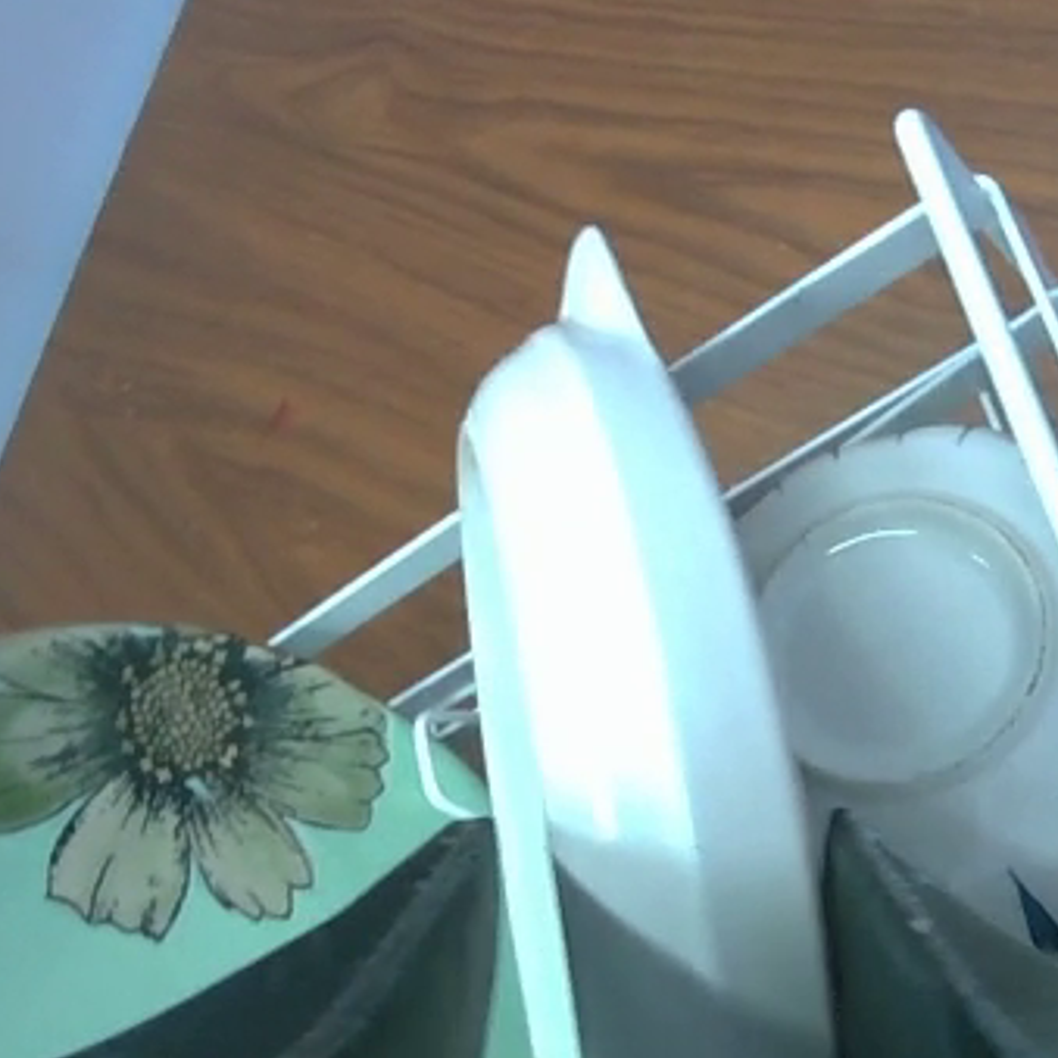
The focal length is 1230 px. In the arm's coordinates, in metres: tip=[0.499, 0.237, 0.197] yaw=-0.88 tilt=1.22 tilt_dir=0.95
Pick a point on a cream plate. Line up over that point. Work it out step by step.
Cream plate: at (610, 607)
Spot straight below the gripper: (656, 837)
Offset right in the picture ~ 0.007 m, after correcting for the viewing angle (in raw pixels, the point is left of the landing spot)
Offset up in the picture ~ 0.023 m
Picture right, in the arm's axes = (cos(yaw), sin(yaw)) = (cos(-0.88), sin(-0.88)) = (0.637, -0.771)
Picture up, in the arm's axes = (-sin(yaw), cos(yaw)) = (0.771, 0.637)
Move = offset right * picture right + offset up * picture up = 0.007 * (0.637, -0.771) + 0.023 * (0.771, 0.637) = (0.022, 0.009) m
Goal = tip + move = (0.499, 0.237) + (0.022, 0.009) = (0.521, 0.246) m
Distance to move = sqrt(0.022**2 + 0.009**2) = 0.024 m
Lined up to begin with (within 0.02 m)? 0.024 >= 0.02, so no
